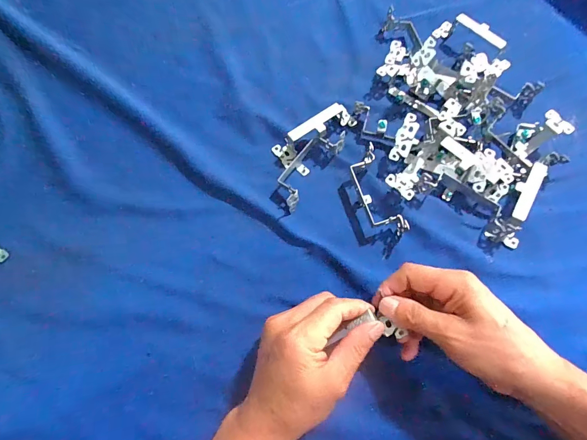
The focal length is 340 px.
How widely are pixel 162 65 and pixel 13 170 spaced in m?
0.213

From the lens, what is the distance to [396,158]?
14.48 inches

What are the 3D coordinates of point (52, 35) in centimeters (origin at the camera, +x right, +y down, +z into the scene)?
(-32.6, -25.1, 47.7)

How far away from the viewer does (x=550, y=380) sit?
0.234 meters

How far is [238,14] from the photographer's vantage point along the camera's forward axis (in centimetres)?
48.0

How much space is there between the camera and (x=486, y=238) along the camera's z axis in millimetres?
355

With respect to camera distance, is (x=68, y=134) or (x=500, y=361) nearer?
(x=500, y=361)

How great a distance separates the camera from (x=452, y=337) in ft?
0.843

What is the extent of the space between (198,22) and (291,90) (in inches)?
6.80

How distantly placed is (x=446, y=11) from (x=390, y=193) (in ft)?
0.944

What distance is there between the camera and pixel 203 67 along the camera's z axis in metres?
0.450

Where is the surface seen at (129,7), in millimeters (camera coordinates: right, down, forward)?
(-231, -302, 494)

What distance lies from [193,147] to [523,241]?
379mm

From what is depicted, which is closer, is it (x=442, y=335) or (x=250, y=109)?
(x=442, y=335)

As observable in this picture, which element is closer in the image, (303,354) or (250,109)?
(303,354)

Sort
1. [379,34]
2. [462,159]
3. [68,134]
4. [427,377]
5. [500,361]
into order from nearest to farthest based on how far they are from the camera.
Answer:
[500,361]
[427,377]
[462,159]
[68,134]
[379,34]

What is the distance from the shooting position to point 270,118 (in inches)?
16.49

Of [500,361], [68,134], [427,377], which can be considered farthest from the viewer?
[68,134]

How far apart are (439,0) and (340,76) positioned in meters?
0.188

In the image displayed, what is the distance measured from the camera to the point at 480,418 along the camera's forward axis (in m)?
0.300

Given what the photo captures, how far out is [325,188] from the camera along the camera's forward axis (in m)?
0.389

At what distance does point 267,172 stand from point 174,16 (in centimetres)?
28.2

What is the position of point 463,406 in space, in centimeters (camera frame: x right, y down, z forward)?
(15.6, 17.1, 30.6)
